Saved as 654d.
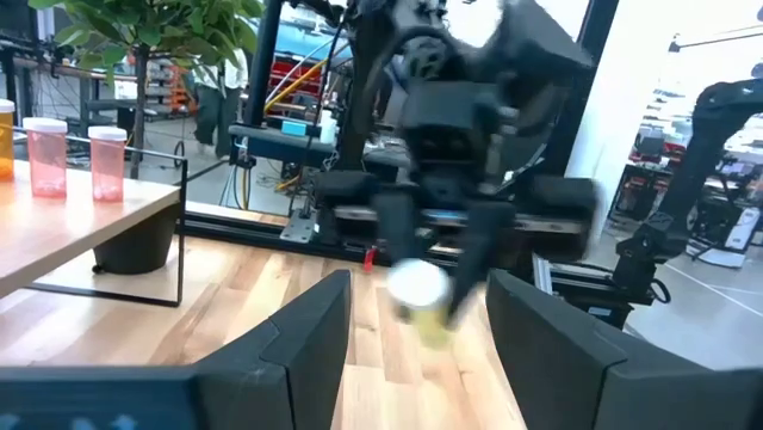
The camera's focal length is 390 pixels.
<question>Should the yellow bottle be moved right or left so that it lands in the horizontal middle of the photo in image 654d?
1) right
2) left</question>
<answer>1</answer>
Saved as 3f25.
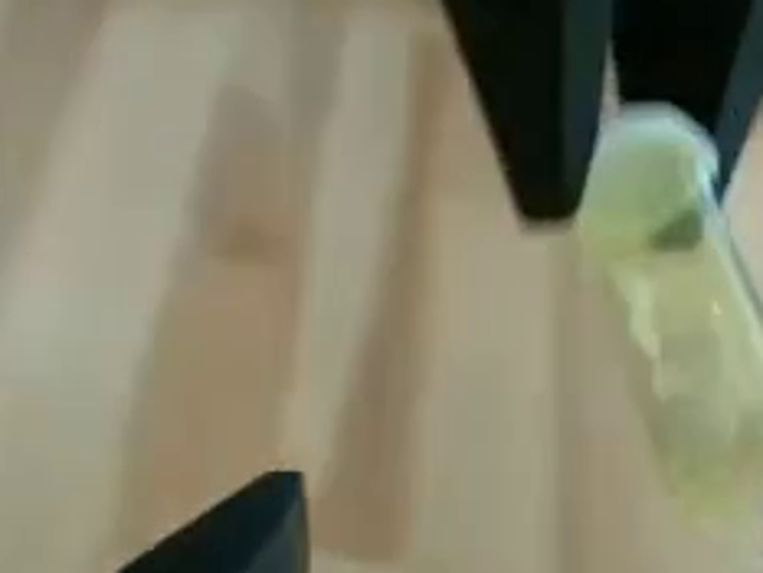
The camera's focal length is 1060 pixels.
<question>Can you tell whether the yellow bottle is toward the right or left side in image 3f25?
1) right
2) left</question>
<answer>1</answer>
